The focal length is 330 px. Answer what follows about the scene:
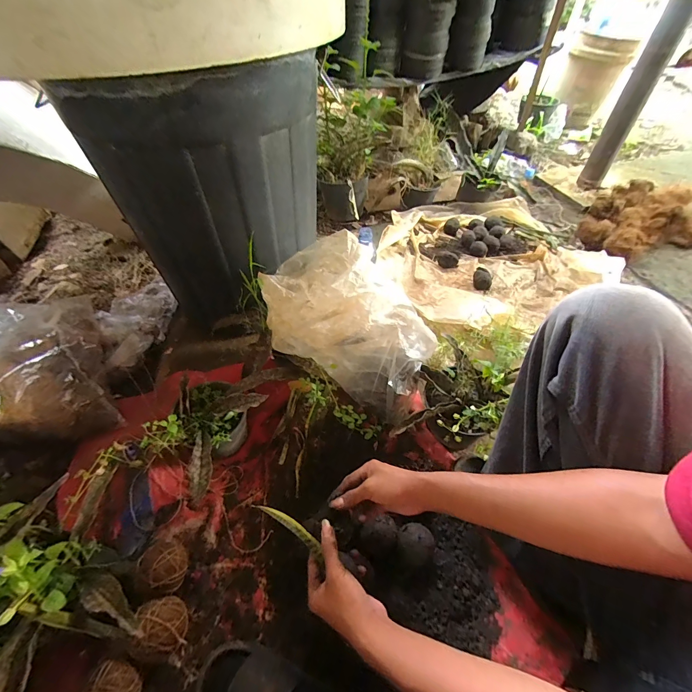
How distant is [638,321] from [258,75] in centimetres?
55.6

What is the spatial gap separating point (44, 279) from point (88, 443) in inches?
25.38

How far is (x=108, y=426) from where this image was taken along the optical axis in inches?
26.44

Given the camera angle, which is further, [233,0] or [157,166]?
[157,166]

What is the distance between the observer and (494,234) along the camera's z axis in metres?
1.10

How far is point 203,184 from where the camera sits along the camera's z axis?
0.54m

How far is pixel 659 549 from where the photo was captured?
26.6 centimetres

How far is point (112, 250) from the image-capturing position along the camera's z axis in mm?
1109

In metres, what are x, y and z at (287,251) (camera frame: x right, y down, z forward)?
(-0.126, -0.204, 0.714)

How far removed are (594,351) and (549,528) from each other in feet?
0.59

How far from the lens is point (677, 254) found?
1072 millimetres

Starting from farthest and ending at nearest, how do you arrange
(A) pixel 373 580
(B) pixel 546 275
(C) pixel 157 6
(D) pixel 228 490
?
(B) pixel 546 275, (D) pixel 228 490, (A) pixel 373 580, (C) pixel 157 6

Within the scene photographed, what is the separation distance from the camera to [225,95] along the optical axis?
45.7 cm

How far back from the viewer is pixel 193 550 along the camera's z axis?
549 millimetres

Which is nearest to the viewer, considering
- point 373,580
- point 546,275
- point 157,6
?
point 157,6

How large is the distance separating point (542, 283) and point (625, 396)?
784 mm

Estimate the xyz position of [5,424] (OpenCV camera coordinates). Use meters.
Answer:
(-0.596, 0.138, 0.580)

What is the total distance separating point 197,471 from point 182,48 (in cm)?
53.3

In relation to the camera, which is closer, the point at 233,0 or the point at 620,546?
the point at 620,546

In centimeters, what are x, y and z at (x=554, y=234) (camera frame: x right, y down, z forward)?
(72.3, -38.5, 115.1)

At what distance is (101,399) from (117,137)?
1.612 ft

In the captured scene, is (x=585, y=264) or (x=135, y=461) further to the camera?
(x=585, y=264)

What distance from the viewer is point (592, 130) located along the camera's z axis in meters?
1.80
